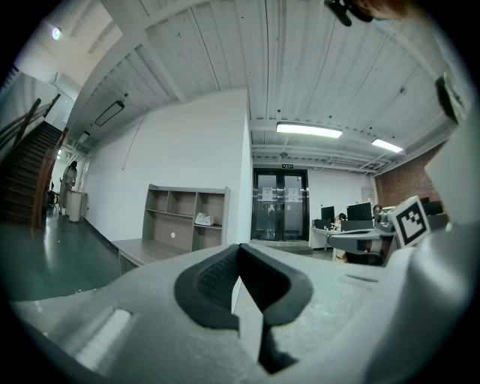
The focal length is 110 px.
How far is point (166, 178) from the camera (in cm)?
114.4
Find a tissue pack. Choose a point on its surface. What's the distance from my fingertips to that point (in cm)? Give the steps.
Where the fingertips would meet: pixel (248, 242), depth ≈ 11.0 cm
Tissue pack: pixel (204, 220), depth ≈ 87.8 cm
Forward = object depth − fingertip depth = 87.8 − 11.0 = 76.8 cm
Right of the fingertips ≈ -30.0 cm
Down from the fingertips ≈ 18.8 cm
Distance = √(forward² + right² + down²) = √(76.8² + (-30.0)² + 18.8²) = 84.6 cm
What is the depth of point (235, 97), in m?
1.294
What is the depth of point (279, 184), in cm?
366.3
